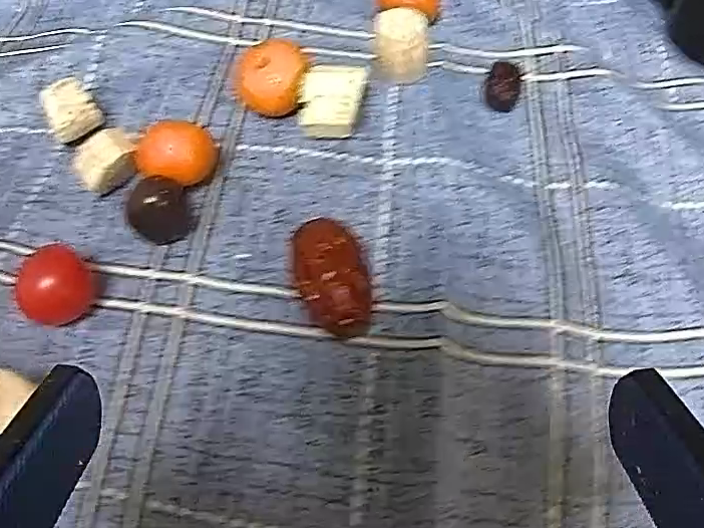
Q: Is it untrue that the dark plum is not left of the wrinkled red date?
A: yes
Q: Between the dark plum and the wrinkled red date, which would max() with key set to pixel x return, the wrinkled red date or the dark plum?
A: the wrinkled red date
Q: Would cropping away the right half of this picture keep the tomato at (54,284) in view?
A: yes
